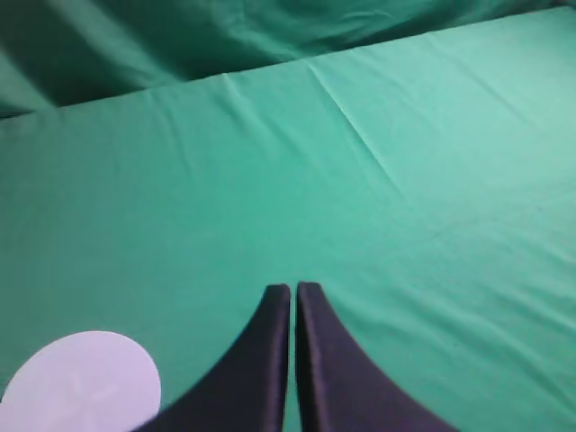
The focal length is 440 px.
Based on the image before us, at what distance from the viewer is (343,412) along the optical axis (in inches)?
2.53

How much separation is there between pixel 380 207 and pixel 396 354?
0.165m

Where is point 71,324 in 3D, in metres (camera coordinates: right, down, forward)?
(-0.193, 0.110, 0.398)

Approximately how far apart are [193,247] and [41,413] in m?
0.185

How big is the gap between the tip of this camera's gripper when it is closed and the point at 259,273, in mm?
319

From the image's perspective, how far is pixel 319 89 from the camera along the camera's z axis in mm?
634

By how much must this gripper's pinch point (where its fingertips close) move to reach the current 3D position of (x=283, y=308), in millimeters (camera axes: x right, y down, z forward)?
(-3, -7, -20)

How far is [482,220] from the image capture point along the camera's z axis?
48.2 cm

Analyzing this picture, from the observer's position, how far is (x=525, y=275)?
1.434 ft

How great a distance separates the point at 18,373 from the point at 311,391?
372 millimetres

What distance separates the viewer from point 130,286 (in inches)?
16.72

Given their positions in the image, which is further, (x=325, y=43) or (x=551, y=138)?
(x=325, y=43)

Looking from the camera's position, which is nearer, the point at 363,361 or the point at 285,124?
the point at 363,361

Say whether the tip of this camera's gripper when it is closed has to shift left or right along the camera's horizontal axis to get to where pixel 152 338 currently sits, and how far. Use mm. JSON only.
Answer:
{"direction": "left", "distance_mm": 121}

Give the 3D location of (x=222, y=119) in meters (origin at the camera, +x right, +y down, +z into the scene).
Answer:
(-0.087, -0.109, 0.589)

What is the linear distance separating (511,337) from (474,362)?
45mm

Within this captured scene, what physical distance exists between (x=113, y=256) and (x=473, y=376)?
35.0 centimetres

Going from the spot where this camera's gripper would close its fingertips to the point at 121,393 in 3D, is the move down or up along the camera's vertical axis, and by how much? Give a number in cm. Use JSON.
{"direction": "down", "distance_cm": 12.2}

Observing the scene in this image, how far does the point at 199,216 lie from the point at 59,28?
0.304 meters

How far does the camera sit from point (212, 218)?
481 mm

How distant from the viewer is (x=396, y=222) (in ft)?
1.569

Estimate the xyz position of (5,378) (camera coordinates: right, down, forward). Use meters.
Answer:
(-0.231, 0.145, 0.365)

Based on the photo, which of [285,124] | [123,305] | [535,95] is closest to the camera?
[123,305]

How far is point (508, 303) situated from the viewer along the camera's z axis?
1.367ft

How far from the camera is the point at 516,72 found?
665 mm

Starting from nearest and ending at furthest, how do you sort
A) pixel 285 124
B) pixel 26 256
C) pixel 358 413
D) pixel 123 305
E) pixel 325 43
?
pixel 358 413
pixel 123 305
pixel 26 256
pixel 285 124
pixel 325 43

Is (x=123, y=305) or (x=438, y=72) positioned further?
(x=438, y=72)
